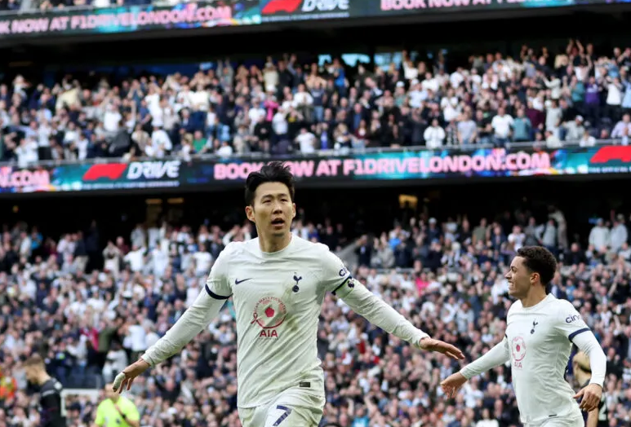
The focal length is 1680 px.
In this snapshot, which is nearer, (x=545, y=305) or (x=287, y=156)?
(x=545, y=305)

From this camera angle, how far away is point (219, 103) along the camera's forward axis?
151 ft

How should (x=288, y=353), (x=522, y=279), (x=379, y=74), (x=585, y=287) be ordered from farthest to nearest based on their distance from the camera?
(x=379, y=74) → (x=585, y=287) → (x=522, y=279) → (x=288, y=353)

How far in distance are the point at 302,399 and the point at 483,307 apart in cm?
2924

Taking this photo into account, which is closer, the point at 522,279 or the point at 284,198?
the point at 284,198

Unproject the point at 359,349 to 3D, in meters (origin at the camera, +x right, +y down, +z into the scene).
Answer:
(1.03, 3.16, 38.99)

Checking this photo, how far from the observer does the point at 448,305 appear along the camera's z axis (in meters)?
39.2

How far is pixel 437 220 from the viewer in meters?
44.9

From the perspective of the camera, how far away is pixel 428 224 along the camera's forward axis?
4410 centimetres

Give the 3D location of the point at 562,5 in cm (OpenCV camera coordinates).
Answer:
(612, -515, 4189)

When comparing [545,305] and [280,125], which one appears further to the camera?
[280,125]

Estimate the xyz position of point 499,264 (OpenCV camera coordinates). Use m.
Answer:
(4.41, 1.23, 40.43)

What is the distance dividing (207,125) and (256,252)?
35.6m

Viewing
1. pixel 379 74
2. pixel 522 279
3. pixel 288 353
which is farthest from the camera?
pixel 379 74

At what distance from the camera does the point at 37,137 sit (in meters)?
47.5

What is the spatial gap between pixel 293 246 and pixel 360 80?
117ft

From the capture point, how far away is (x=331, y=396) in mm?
38374

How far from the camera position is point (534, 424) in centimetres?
1279

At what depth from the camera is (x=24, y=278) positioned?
45514 mm

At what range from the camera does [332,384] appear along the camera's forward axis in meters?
38.9

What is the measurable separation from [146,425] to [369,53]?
13368 millimetres

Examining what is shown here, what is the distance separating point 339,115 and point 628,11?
25.5 feet

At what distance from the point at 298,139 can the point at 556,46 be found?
23.9 ft
